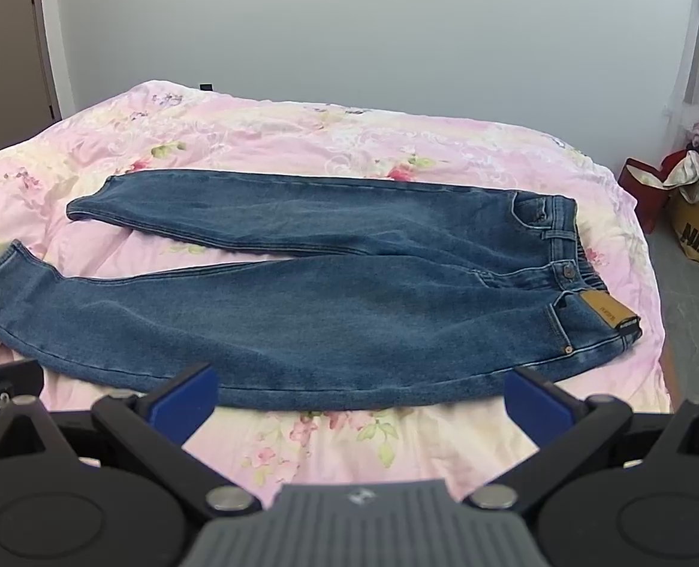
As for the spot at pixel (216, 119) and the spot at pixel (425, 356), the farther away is the spot at pixel (216, 119).
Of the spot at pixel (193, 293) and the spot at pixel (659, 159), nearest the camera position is the spot at pixel (193, 293).
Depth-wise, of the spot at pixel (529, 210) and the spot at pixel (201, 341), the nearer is the spot at pixel (201, 341).
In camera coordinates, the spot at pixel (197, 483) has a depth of 2.5 inches.
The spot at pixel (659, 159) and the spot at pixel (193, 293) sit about 93.3 inches from each other.
